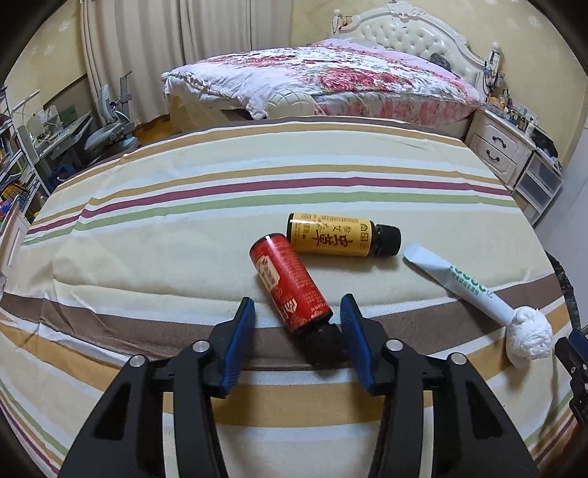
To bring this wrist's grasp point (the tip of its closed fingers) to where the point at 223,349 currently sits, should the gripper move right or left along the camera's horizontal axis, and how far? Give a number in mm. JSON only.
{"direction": "left", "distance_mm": 28}

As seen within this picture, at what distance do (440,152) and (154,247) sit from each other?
33.1 cm

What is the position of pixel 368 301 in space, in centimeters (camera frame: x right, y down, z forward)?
(4.2, 3.2, 12.5)

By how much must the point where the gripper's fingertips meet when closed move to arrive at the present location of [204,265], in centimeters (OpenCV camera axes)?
(-6.1, -2.2, 1.0)

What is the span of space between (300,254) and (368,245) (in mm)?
43

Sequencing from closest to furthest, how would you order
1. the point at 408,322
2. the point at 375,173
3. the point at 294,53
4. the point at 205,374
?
the point at 205,374, the point at 408,322, the point at 375,173, the point at 294,53

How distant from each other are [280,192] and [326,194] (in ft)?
0.123

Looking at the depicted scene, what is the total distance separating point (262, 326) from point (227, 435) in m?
0.066

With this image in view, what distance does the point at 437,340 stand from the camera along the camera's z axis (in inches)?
4.23

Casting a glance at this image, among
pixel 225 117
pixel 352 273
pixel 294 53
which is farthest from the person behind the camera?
pixel 294 53

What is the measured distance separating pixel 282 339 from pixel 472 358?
0.121m

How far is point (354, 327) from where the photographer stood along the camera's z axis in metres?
0.091

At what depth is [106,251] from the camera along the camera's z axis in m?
0.147

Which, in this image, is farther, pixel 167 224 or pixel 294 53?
pixel 294 53

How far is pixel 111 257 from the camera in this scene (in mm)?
143

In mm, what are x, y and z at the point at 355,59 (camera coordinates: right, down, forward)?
(339, -1097, 944)

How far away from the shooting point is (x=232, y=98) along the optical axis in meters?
0.449

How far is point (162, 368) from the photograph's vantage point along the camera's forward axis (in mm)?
66

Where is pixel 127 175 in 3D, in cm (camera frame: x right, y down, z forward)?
(-21.4, -9.0, 21.5)

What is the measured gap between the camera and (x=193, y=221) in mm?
164

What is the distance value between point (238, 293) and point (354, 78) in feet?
2.108

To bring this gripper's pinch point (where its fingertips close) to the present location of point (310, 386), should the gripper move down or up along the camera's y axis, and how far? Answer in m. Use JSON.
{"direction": "down", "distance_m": 0.036}

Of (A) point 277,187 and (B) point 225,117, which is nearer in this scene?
(A) point 277,187

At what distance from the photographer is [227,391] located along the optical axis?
0.062 m

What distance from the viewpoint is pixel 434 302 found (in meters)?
0.122

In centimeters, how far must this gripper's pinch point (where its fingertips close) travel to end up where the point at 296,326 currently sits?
2.8

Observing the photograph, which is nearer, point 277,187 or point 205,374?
point 205,374
